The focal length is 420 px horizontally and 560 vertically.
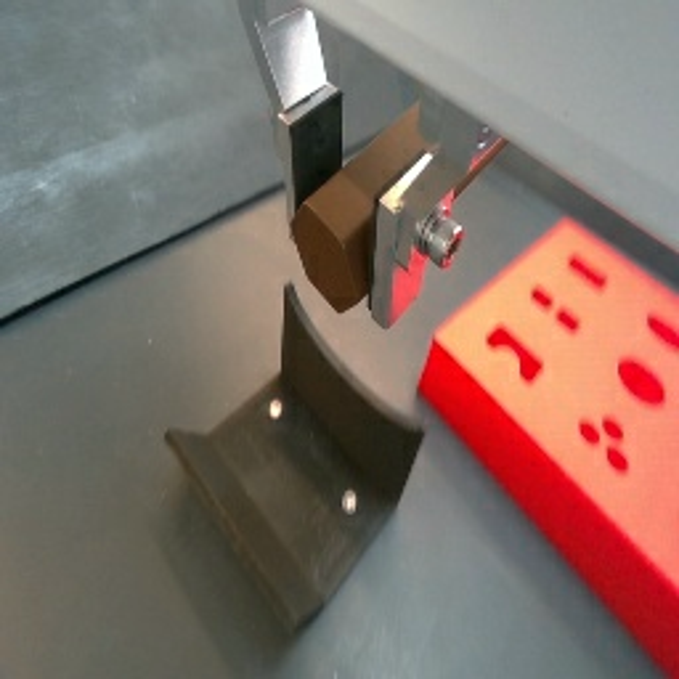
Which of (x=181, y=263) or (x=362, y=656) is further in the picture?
(x=181, y=263)

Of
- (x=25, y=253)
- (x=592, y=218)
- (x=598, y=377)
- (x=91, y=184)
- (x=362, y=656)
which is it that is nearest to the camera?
(x=362, y=656)

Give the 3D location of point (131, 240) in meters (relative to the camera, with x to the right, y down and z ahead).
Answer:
(-0.187, -0.069, 0.383)

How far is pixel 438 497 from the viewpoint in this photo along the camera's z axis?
0.985 feet

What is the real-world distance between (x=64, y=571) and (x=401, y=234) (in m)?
0.251

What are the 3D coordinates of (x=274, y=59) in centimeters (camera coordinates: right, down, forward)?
(-1.7, -6.2, 12.1)

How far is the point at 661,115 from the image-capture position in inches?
2.21

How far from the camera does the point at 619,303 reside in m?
0.369

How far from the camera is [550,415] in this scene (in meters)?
0.290

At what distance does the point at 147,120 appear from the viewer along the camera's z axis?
0.398 m

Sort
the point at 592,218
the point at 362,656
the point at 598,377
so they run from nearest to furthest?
the point at 362,656, the point at 598,377, the point at 592,218

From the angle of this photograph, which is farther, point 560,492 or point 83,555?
point 560,492

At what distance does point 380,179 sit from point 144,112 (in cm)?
35.4

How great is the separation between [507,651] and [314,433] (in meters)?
0.161

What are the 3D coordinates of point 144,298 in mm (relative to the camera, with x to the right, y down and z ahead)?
(-166, -27, 365)

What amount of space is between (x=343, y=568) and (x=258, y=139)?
1.183 ft

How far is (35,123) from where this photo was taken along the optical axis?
34.7 cm

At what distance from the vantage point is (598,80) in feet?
0.196

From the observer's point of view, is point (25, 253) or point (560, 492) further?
point (25, 253)

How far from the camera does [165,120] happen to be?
1.340 feet

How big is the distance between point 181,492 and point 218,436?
3.7 cm

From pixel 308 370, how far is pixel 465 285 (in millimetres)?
215

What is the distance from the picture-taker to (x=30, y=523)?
0.253 metres
